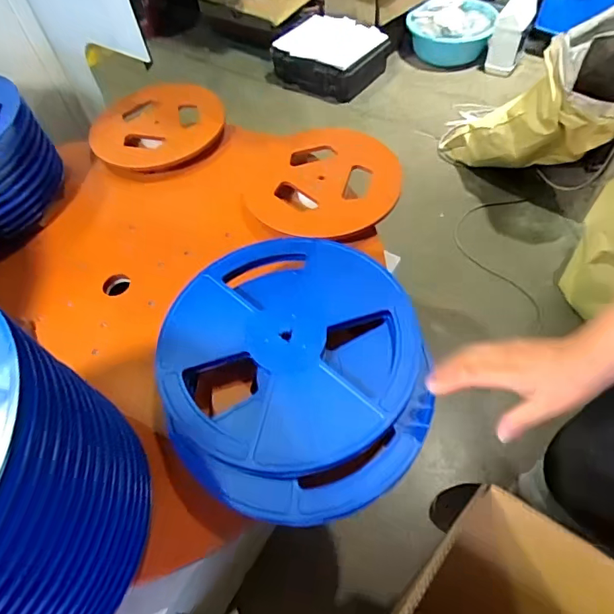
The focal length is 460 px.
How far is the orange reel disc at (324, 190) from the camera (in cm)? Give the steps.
Endpoints: (247, 185), (402, 185)
Actual size: about 27.6 cm
Size in the image = 402 - 247 = 155 px
Depth = focal length * actual size / size in the image = 460 * 27.6 / 155 = 81.9 cm
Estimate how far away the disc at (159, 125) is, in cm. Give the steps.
Endpoints: (91, 151), (223, 107)
Actual size: about 28.4 cm
Size in the image = sqrt((223 - 91)^2 + (151 - 107)^2) = 139 px
Depth = focal length * actual size / size in the image = 460 * 28.4 / 139 = 94.0 cm
